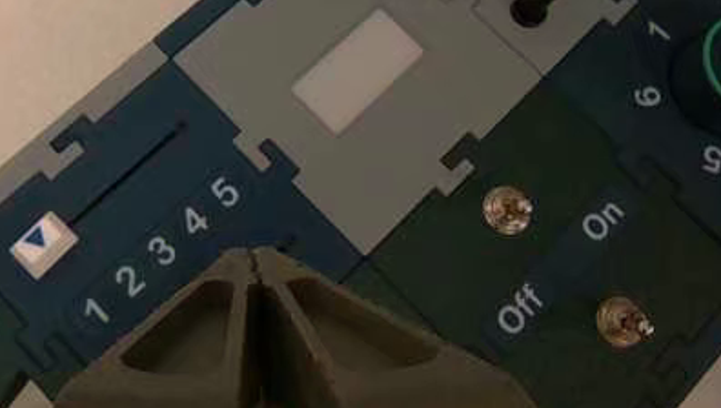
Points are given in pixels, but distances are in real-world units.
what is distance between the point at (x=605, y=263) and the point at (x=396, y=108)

Around 92 mm, point to point.

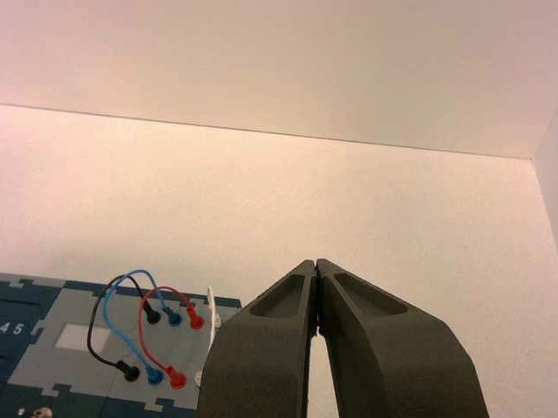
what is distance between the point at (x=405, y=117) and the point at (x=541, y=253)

Around 296 mm, point to point.

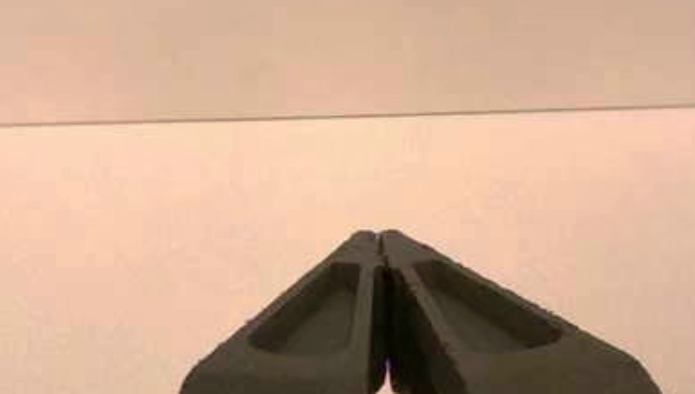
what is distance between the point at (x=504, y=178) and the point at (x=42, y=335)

Around 374 mm, point to point.

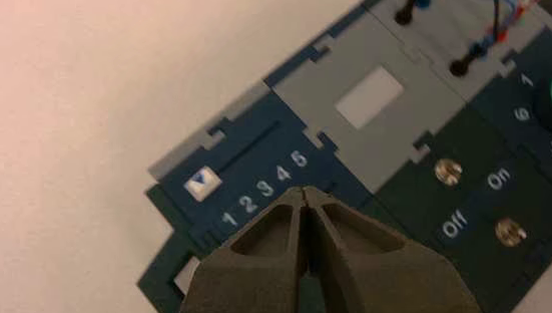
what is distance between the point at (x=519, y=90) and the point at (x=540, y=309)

Around 184 mm, point to point.

